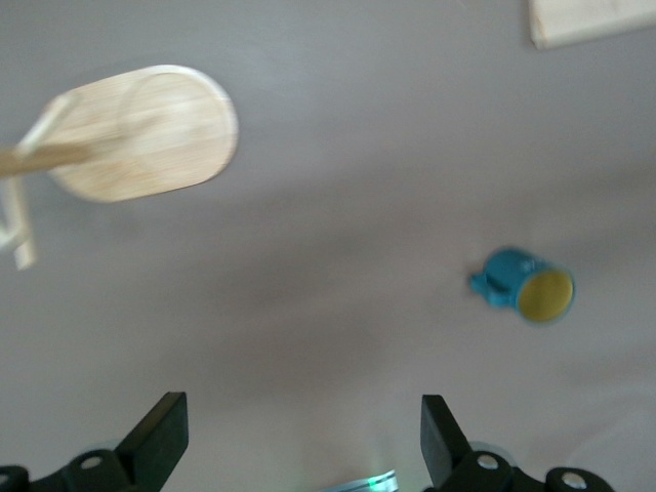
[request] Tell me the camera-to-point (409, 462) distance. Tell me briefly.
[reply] 68.1 cm from the camera.
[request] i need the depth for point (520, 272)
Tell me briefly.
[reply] Somewhere near 50.4 cm.
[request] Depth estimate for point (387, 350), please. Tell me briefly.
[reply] I'd estimate 60.4 cm.
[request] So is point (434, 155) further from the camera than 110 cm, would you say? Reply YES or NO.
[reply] NO
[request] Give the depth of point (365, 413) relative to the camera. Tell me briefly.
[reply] Estimated at 63.6 cm.
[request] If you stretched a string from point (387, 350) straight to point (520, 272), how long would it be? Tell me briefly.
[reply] Just about 22.2 cm.
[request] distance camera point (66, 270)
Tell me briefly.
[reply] It's about 50.3 cm away.
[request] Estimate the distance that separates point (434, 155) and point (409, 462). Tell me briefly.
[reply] About 51.7 cm, straight-line.
